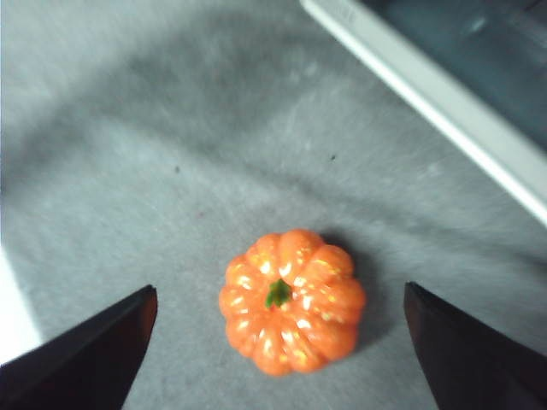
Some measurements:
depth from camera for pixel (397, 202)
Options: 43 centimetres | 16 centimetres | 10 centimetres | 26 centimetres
26 centimetres
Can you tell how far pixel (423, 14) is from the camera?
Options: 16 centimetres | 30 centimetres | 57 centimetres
30 centimetres
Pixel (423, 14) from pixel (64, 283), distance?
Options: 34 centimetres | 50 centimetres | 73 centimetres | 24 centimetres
34 centimetres
